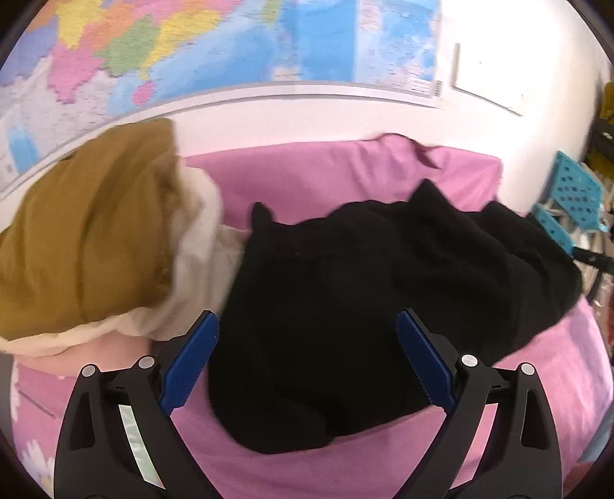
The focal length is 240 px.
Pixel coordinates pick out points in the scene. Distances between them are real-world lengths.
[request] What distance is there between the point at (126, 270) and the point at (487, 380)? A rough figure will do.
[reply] Somewhere around 19 centimetres.
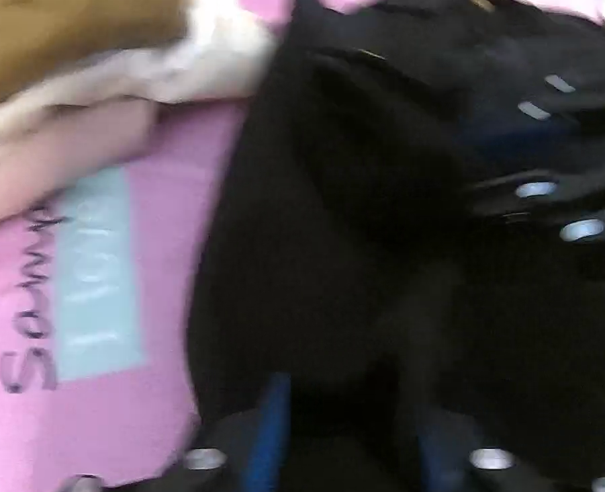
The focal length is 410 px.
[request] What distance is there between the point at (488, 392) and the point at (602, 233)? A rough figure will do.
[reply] Somewhere around 7 centimetres.
